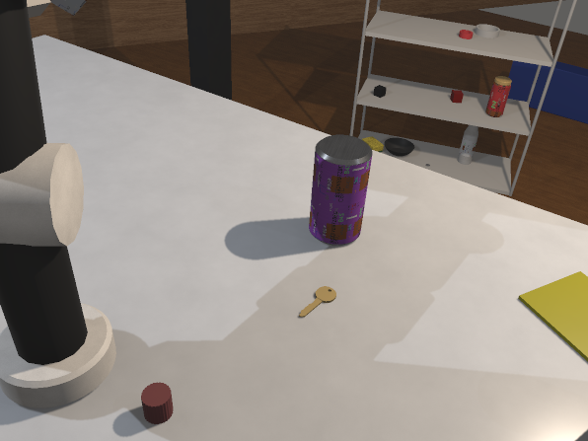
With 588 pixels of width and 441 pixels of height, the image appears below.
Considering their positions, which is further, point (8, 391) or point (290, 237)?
point (290, 237)

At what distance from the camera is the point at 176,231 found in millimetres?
701

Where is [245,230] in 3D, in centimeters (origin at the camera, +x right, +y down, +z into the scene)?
(-6.0, 1.2, 71.0)

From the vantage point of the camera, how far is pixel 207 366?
540 mm

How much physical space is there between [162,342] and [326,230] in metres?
0.231

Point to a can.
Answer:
(339,188)

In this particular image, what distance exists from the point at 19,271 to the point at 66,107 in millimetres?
589

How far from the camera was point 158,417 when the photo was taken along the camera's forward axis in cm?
48.5

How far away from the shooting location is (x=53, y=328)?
473 mm

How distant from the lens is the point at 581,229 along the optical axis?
29.40 inches

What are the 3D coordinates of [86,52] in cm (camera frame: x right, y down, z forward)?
(-40.8, -33.1, 114.0)

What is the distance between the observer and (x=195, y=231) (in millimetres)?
703

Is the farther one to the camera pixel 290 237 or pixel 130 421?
pixel 290 237

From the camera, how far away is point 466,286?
64.5 cm

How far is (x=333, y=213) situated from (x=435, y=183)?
0.231m

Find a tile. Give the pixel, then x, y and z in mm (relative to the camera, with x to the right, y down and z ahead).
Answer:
[584, 316], at (321, 106, 608)

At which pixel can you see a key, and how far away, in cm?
[320, 298], 61.5 cm

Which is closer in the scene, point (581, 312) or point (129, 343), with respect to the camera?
point (129, 343)

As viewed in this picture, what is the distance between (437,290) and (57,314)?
1.286 feet

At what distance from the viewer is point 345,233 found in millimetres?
680
